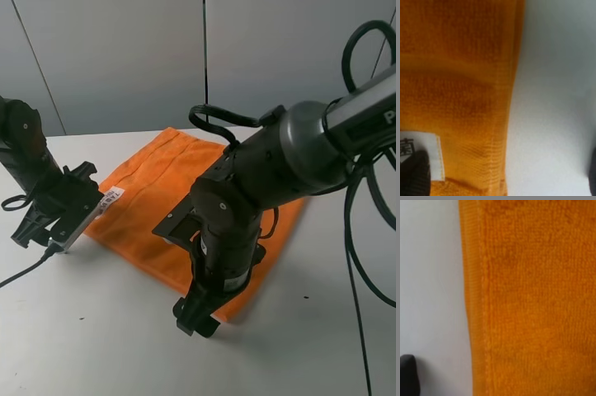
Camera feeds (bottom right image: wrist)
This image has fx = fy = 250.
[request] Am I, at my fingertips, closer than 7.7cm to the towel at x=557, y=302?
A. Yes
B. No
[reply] A
